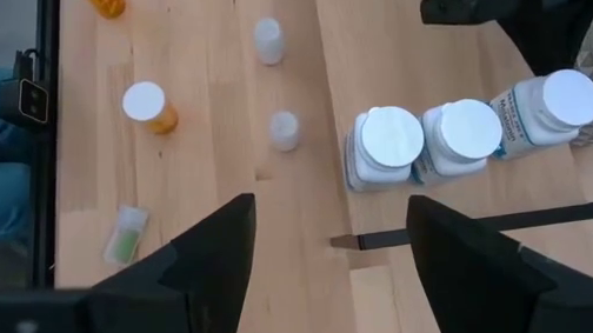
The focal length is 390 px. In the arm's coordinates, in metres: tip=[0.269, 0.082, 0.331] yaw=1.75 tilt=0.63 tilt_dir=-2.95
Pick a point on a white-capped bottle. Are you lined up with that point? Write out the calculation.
White-capped bottle: at (385, 137)
Where the gripper would land if lowered vertically: (310, 244)
Offset right in the picture: about 0.042 m
Offset up in the picture: about 0.058 m
Picture right, in the arm's axes = (cos(yaw), sin(yaw)) = (cos(1.75), sin(1.75)) = (-0.178, 0.984)
Picture up, in the arm's axes = (-sin(yaw), cos(yaw)) = (-0.984, -0.178)
Move = offset right * picture right + offset up * picture up = 0.042 * (-0.178, 0.984) + 0.058 * (-0.984, -0.178) = (-0.065, 0.031) m
Goal = tip + move = (0.269, 0.082) + (-0.065, 0.031) = (0.204, 0.113) m
Length of the move = sqrt((-0.065)^2 + 0.031^2) = 0.072 m
Lined up (within 0.02 m)? 0.072 >= 0.02, so no
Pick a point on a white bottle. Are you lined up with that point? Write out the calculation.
White bottle: at (550, 105)
Where the gripper would land if lowered vertically: (310, 244)
Offset right in the picture: about 0.151 m
Offset up in the picture: about 0.080 m
Picture right, in the arm's axes = (cos(yaw), sin(yaw)) = (cos(1.75), sin(1.75)) = (-0.178, 0.984)
Picture up, in the arm's axes = (-sin(yaw), cos(yaw)) = (-0.984, -0.178)
Move = offset right * picture right + offset up * picture up = 0.151 * (-0.178, 0.984) + 0.080 * (-0.984, -0.178) = (-0.106, 0.134) m
Goal = tip + move = (0.269, 0.082) + (-0.106, 0.134) = (0.163, 0.216) m
Length of the move = sqrt((-0.106)^2 + 0.134^2) = 0.171 m
Lined up (within 0.02 m)? 0.171 >= 0.02, so no
